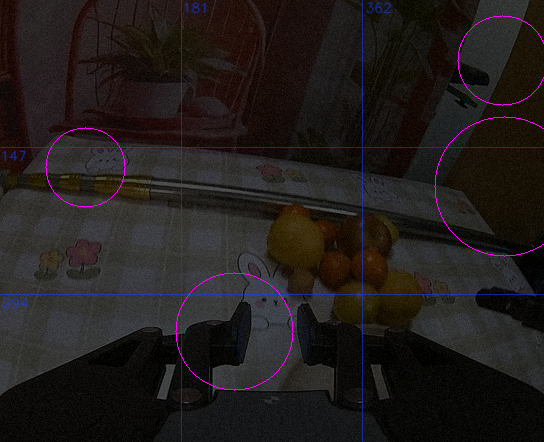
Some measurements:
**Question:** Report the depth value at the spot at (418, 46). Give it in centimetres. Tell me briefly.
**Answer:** 55.6 centimetres from the camera.

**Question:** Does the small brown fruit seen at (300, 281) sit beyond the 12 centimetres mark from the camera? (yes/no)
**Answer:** Yes.

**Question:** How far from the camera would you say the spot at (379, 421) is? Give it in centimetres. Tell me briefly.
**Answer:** Roughly 4.8 centimetres.

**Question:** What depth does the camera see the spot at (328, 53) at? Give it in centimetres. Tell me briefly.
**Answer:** Somewhere near 55.5 centimetres.

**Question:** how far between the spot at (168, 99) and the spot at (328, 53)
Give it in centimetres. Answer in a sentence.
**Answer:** I'd say 35.8 centimetres.

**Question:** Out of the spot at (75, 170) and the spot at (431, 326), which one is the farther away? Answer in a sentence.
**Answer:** The spot at (75, 170) is the more distant one.

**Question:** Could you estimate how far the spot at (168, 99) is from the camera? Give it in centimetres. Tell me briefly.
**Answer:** Roughly 55.5 centimetres from the viewpoint.

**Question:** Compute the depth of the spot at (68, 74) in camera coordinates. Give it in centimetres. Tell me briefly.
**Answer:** About 43.9 centimetres.

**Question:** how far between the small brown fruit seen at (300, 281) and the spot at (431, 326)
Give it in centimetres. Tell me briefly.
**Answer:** Close to 17.9 centimetres.

